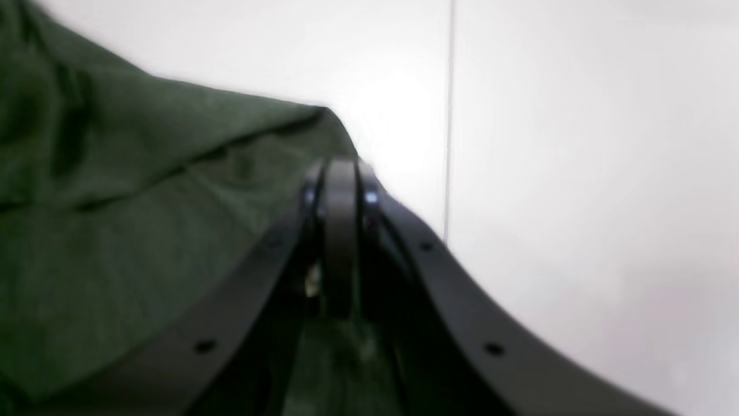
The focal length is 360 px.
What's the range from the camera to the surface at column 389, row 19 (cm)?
18.1 cm from the camera.
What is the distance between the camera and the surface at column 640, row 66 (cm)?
Somewhere near 17.6 cm.
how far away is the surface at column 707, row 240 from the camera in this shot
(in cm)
17.4 cm, roughly.
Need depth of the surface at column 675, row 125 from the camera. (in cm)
Maybe 17.5 cm.
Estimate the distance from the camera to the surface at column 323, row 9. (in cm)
About 18.2 cm.
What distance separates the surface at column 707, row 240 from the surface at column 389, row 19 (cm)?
Roughly 18.1 cm in a straight line.
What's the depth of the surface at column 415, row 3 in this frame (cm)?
That's 18.0 cm.
